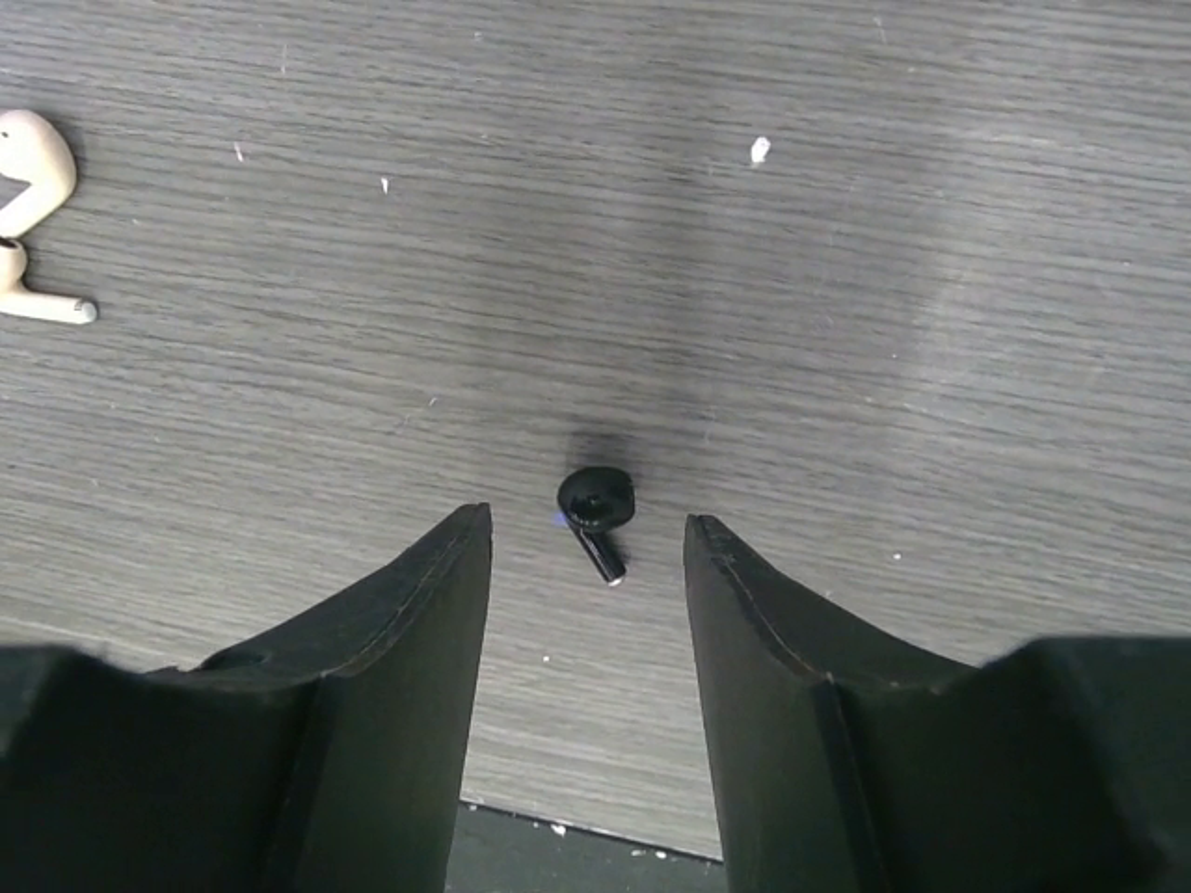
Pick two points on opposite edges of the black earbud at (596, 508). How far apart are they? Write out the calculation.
Actual size: about 2.5 cm
Opposite edges: (596, 467), (596, 566)
Apparent size = 566 - 467 = 99 px
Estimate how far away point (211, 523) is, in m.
0.196
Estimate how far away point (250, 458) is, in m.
0.187
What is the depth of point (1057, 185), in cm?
13.9
